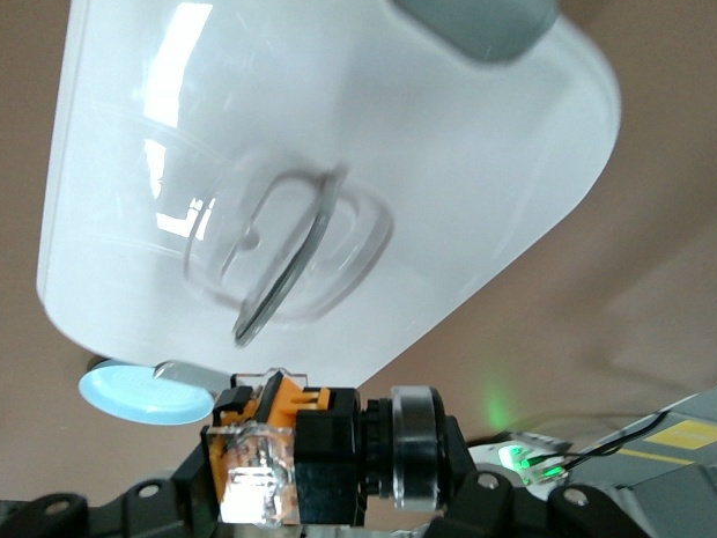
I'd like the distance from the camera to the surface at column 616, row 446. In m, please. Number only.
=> 0.791
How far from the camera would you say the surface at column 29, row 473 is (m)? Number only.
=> 0.917
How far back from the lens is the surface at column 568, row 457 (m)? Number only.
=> 0.808
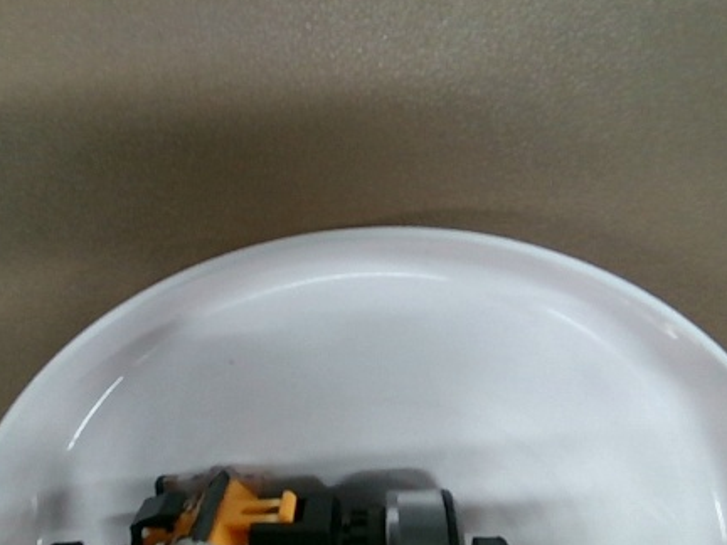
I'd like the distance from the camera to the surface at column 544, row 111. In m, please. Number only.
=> 0.131
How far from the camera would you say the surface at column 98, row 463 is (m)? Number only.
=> 0.139
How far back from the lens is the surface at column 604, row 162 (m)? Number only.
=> 0.134
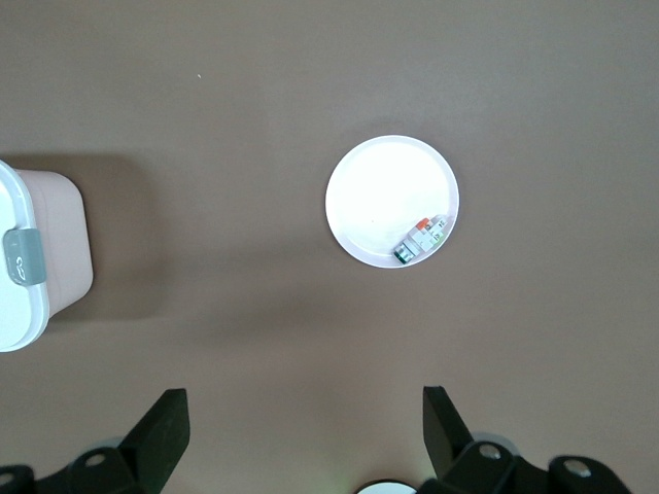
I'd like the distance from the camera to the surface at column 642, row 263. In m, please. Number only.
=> 0.570
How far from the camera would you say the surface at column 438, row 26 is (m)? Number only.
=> 0.524
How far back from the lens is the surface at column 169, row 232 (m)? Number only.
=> 0.596
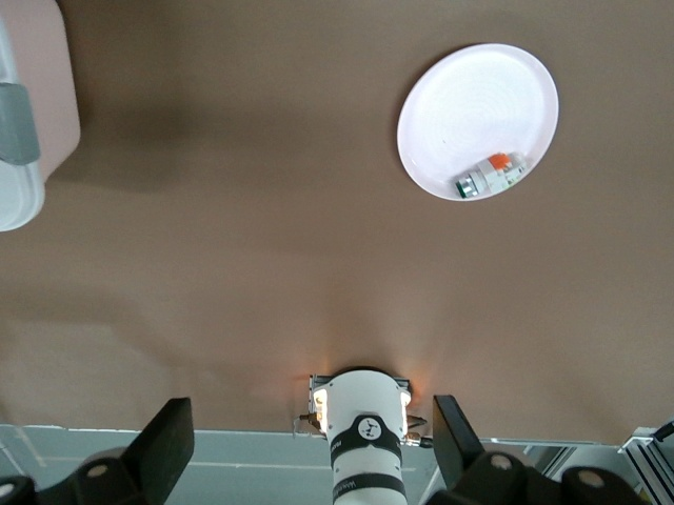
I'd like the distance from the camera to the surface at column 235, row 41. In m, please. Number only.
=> 0.431
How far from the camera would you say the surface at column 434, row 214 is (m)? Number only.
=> 0.560
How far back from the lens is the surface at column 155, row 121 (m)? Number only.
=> 0.478
